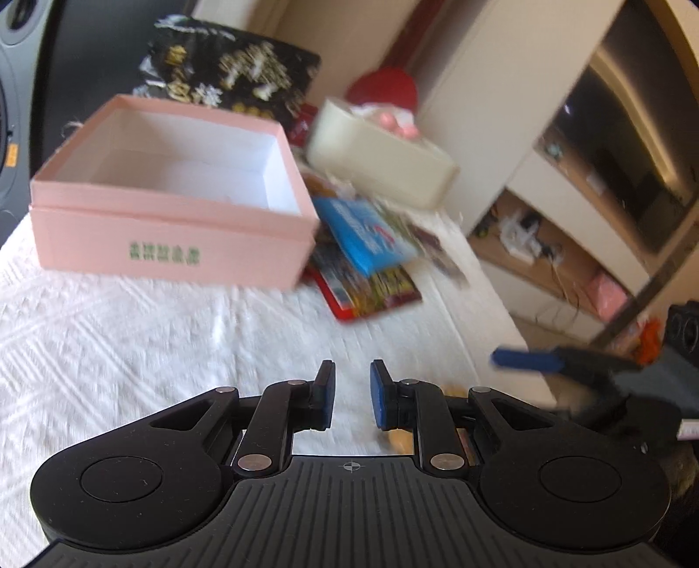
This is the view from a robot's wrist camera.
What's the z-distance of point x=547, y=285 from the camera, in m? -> Depth: 1.560 m.
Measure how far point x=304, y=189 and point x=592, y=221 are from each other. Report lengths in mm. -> It comes to 1632 mm.
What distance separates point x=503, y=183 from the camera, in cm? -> Looks like 110.3 cm.
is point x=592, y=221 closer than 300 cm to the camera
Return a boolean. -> true
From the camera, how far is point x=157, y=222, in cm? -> That's 16.7 cm.
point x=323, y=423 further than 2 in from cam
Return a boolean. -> true
